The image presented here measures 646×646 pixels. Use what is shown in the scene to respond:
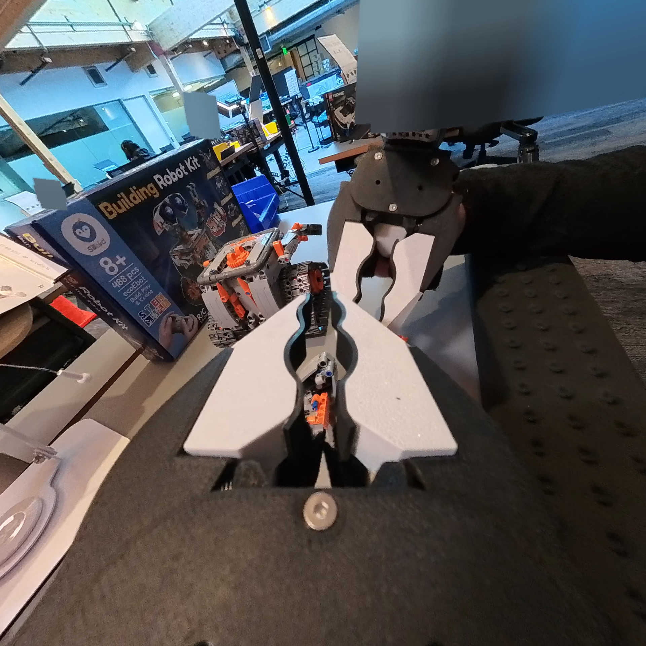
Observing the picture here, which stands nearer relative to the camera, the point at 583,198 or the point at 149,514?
the point at 149,514

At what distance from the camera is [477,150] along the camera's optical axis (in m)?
2.350

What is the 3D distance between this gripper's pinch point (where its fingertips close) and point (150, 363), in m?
0.396

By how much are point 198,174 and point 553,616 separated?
564mm

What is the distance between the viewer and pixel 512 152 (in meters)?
2.294

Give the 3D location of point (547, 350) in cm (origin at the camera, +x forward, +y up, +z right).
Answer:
(21.8, -2.2, 18.1)

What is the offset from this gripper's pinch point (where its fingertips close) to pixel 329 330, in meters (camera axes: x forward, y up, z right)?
(0.199, -0.025, 0.008)

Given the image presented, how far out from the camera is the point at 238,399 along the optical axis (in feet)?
0.247

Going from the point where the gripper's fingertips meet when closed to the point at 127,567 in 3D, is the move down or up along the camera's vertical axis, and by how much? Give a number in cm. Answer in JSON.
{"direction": "down", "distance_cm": 5.4}

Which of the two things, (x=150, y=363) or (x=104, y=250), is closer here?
(x=104, y=250)

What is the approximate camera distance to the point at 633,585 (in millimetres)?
126

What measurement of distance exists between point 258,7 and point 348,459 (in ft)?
25.144

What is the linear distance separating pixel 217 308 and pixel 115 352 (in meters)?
0.312

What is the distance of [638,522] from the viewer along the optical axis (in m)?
0.139

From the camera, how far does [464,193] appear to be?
0.854ft

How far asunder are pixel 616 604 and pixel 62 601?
0.211 m

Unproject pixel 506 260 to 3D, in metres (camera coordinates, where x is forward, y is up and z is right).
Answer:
(0.307, 0.071, 0.207)

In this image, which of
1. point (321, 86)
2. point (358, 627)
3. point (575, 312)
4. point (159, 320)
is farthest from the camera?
point (321, 86)

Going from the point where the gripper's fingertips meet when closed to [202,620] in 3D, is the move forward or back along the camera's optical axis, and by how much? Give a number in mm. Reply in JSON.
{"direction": "back", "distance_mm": 114}

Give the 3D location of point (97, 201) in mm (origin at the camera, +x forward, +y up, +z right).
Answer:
(317, 142, -264)

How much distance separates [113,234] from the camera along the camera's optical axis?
13.09 inches

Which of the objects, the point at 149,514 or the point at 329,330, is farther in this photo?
the point at 329,330

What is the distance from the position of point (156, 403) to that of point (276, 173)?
4.108m

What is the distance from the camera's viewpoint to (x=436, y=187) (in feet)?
0.618

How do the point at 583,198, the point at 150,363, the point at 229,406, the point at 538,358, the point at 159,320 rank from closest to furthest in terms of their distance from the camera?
1. the point at 229,406
2. the point at 538,358
3. the point at 583,198
4. the point at 159,320
5. the point at 150,363

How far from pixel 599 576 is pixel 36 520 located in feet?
1.477

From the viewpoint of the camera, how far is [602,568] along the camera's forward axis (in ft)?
0.433
